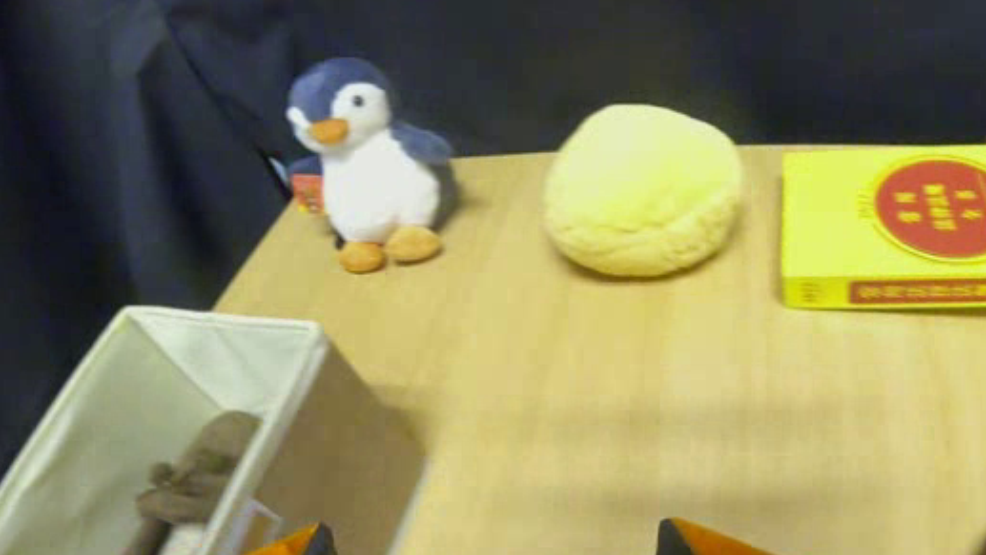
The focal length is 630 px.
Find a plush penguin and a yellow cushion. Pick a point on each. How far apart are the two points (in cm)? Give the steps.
Plush penguin: pixel (374, 166), depth: about 58.3 cm
Yellow cushion: pixel (643, 189), depth: about 45.9 cm
Gap across the image: about 23.2 cm
Depth gap = 58.3 - 45.9 = 12.4 cm
Total distance = sqrt(gap across the image^2 + depth gap^2) = sqrt(23.2^2 + 12.4^2) = 26.3 cm
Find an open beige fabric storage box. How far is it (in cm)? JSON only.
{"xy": [124, 452], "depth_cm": 39.1}
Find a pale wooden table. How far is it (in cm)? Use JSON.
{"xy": [554, 468], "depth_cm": 41.2}
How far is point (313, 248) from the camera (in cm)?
69.8
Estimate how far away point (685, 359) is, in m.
0.451
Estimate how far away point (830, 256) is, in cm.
43.0
